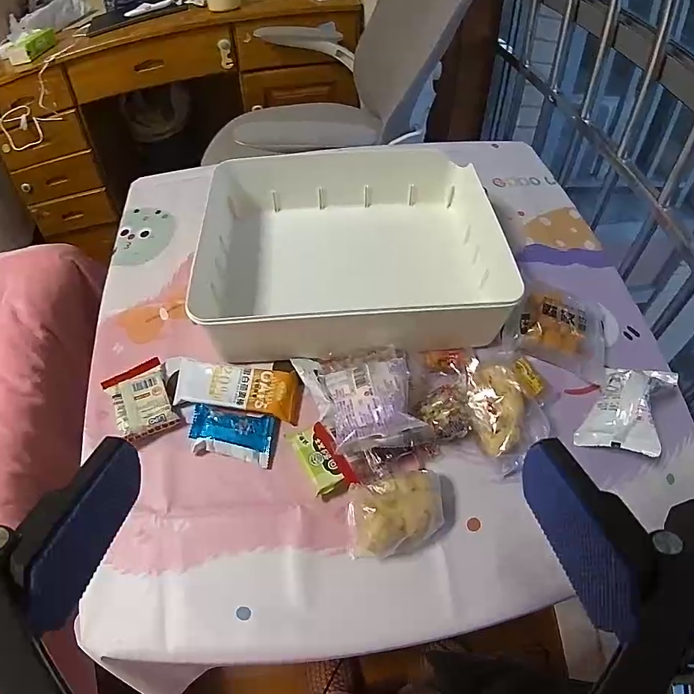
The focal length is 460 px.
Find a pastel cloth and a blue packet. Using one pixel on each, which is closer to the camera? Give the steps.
Pastel cloth: at (255, 583), depth ~ 33.8 cm
Blue packet: at (231, 433), depth ~ 40.5 cm
Comparison: 33.8 < 40.5
Closer to the camera: pastel cloth
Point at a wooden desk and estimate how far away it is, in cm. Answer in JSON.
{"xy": [149, 60], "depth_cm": 105.2}
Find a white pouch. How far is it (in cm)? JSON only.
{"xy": [625, 410], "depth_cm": 36.3}
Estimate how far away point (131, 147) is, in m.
1.530
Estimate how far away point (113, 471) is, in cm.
9.7
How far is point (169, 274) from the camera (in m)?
0.547
